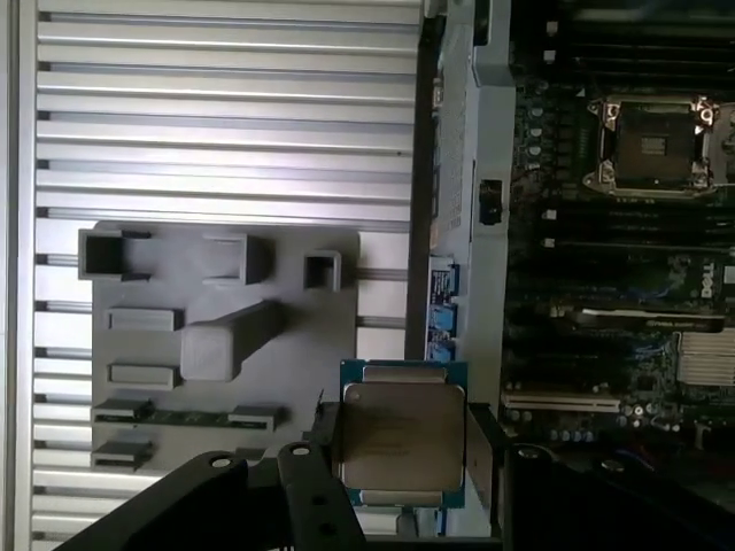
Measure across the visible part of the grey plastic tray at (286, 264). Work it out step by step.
Physical size ≈ 21.7 cm
Opposite edges: (93, 346), (354, 346)
Apparent size = 354 − 93 = 261 px
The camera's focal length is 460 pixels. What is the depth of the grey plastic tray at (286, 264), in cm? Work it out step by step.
Depth = focal length × physical size / apparent size = 460 × 21.7 / 261 = 38.2 cm
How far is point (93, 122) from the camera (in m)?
0.374
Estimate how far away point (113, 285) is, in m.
0.372
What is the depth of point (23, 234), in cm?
37.9
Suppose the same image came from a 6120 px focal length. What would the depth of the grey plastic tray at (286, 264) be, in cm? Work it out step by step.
Depth = focal length × physical size / apparent size = 6120 × 21.7 / 261 = 508.8 cm
